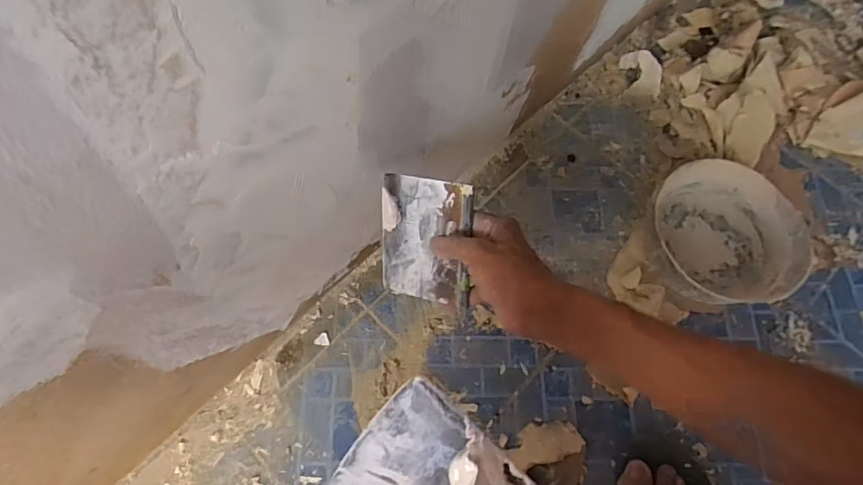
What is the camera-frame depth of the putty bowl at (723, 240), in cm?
64.0
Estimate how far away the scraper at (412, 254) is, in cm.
46.2
